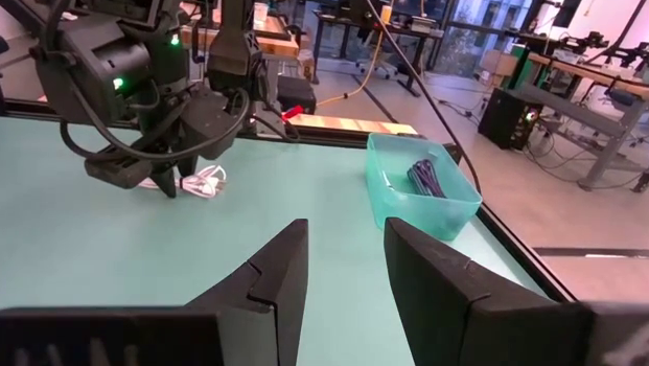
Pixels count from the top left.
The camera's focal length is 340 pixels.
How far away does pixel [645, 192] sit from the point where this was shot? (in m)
2.751
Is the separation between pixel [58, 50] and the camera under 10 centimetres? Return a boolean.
False
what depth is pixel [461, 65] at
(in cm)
469.2
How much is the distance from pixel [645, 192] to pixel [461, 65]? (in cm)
268.7
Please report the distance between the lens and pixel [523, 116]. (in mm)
2975
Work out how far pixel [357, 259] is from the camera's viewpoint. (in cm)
37.9
